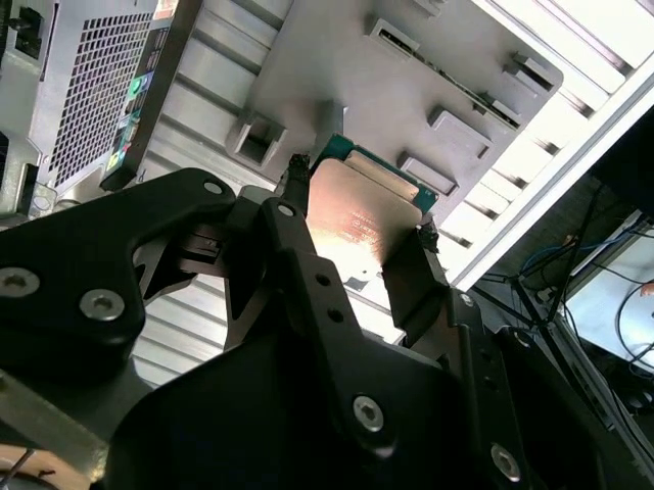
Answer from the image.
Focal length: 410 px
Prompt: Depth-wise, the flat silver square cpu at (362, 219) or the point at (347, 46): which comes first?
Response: the flat silver square cpu at (362, 219)

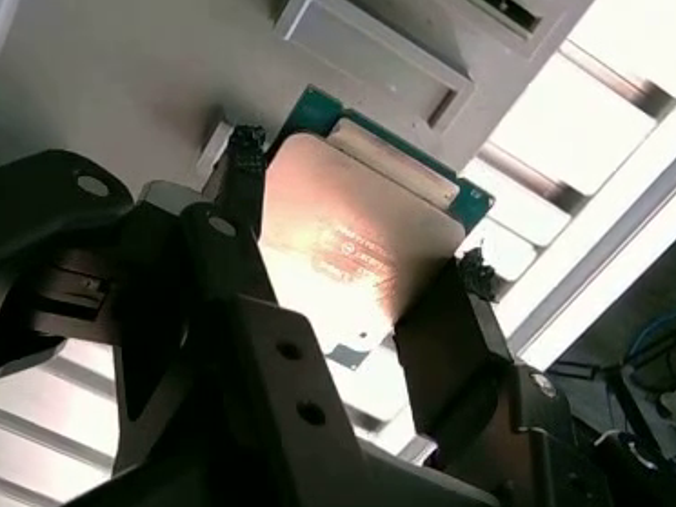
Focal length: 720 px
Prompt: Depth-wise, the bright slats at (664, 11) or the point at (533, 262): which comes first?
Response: the bright slats at (664, 11)

